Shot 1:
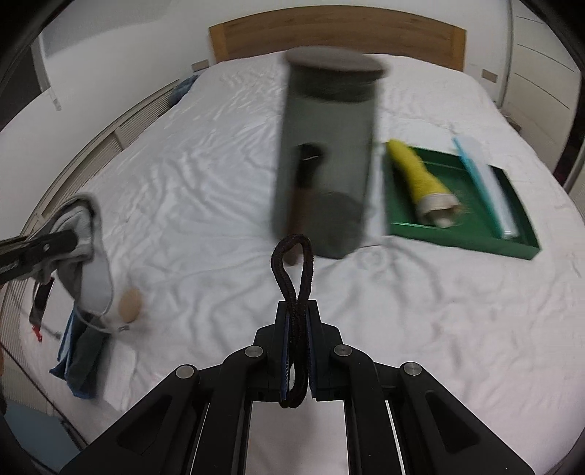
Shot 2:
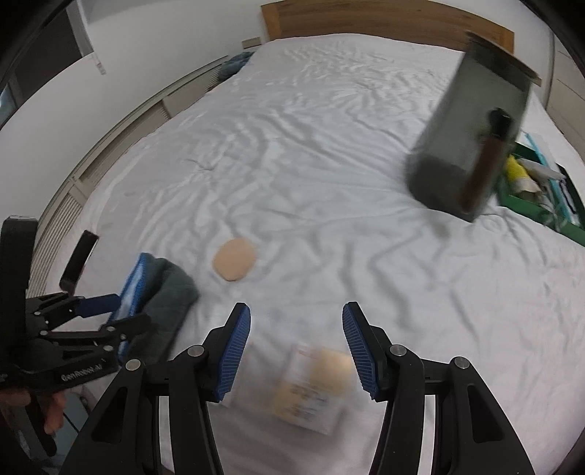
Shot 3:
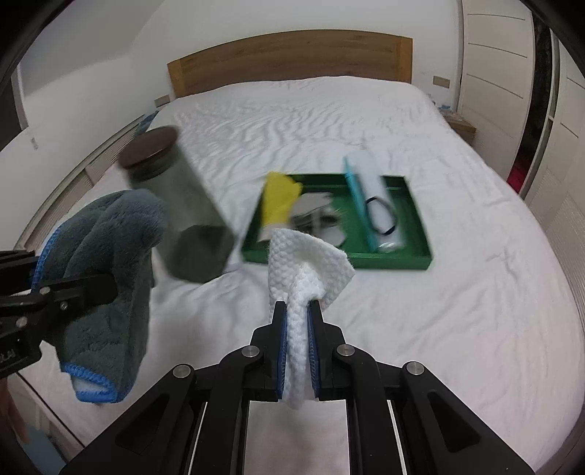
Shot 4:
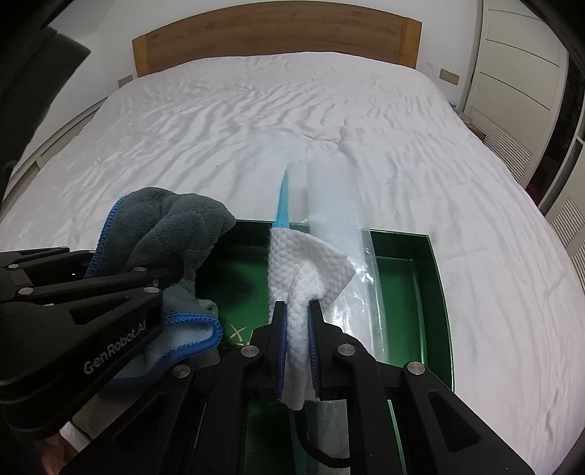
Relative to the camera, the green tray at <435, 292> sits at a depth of 16.0 cm.
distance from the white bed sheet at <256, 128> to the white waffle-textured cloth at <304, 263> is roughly 31.5 cm
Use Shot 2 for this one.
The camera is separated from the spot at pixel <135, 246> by 25.7 cm.
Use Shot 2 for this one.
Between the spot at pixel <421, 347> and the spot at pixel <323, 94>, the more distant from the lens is the spot at pixel <323, 94>.
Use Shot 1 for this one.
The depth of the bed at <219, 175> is 36.0 cm.
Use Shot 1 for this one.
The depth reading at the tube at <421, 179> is 28.3 cm.
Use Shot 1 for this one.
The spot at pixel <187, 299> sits 22.9 cm from the camera.
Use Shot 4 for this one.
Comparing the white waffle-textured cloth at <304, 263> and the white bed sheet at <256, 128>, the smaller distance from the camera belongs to the white waffle-textured cloth.
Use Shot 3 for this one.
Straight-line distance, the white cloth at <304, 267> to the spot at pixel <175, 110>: 149.7 cm.
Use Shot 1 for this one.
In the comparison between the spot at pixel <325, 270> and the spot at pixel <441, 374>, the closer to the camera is the spot at pixel <441, 374>.
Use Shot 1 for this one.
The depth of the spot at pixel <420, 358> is 17.5 cm.
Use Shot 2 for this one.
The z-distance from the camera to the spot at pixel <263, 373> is 15.5 cm.
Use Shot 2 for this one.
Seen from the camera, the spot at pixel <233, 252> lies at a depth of 22.3 cm.
